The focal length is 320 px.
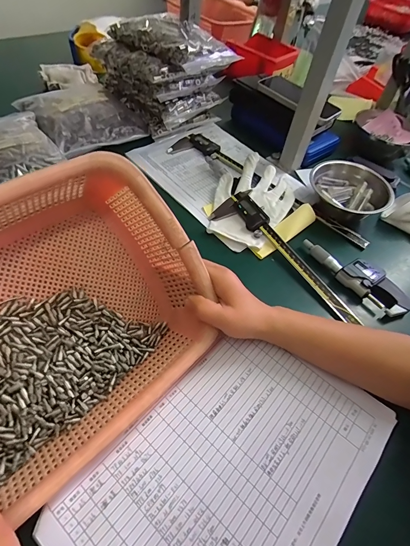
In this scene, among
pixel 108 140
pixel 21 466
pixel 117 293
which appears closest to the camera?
pixel 21 466

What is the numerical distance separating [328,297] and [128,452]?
0.964 ft

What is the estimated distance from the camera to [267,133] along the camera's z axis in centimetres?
64.7

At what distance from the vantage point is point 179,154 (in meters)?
0.596

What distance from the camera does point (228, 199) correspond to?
0.509 m

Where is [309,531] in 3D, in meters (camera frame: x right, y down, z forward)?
(0.089, 0.220, 0.271)

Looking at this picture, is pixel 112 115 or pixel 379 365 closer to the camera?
pixel 379 365

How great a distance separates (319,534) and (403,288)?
0.310m

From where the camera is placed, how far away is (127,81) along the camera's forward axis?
2.057 feet

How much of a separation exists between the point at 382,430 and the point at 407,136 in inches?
22.49

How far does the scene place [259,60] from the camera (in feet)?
2.406

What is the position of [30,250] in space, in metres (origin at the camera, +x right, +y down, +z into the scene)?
(-0.168, -0.021, 0.308)

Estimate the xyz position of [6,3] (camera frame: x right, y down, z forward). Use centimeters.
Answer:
(-80.2, -109.3, 129.0)

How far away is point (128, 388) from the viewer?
31.2 centimetres

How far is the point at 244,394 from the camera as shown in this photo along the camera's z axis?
1.106ft

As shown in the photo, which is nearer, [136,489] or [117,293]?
[136,489]

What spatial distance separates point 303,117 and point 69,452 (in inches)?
21.90

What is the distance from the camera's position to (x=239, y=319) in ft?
1.062

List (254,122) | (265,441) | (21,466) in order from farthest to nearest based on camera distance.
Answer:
1. (254,122)
2. (265,441)
3. (21,466)

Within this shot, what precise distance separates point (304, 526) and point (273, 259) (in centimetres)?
29.9

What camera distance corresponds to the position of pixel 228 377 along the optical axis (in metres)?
0.348

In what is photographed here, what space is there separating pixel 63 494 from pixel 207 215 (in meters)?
0.381

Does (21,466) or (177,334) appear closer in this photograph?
(21,466)
